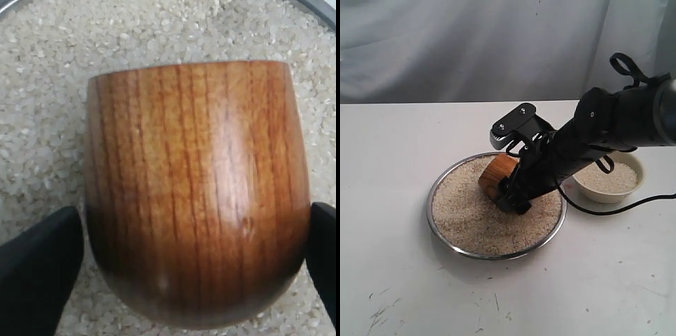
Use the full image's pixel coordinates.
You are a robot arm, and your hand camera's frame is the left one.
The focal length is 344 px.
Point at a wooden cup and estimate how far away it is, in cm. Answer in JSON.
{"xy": [195, 189], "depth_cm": 8.8}
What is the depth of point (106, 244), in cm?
9.8
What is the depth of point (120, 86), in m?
0.094
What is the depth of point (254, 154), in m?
0.091
